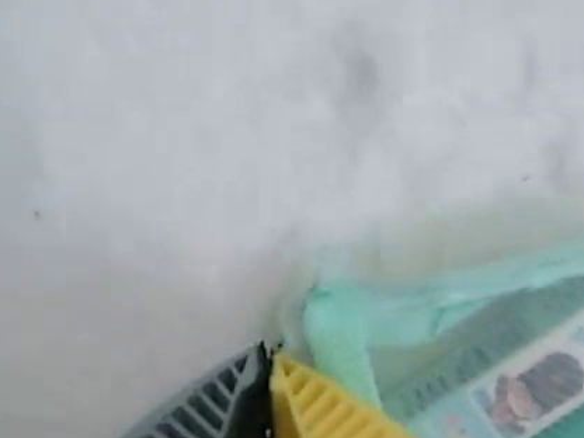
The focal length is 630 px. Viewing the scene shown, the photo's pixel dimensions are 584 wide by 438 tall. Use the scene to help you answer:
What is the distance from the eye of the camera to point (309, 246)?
12.6 centimetres

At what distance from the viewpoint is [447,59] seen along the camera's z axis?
0.116 metres

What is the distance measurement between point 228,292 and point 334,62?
0.160 feet

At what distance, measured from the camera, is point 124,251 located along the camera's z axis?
0.125 meters

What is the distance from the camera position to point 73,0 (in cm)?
11.7

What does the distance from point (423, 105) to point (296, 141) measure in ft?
0.079

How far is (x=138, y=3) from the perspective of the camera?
0.380 feet

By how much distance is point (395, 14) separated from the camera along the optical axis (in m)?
0.115

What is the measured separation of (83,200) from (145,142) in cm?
1.7

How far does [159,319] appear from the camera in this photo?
129 millimetres

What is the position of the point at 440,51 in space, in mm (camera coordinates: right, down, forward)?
(27, -30, 116)

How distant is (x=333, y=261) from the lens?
0.127m

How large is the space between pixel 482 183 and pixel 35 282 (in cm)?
9.0

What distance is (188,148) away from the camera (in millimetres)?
120

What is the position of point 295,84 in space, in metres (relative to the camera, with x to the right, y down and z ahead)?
(0.001, -0.024, 0.117)

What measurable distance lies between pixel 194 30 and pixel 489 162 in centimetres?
5.9

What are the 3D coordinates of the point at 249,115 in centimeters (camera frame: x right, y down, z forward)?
(-0.8, -1.9, 11.9)
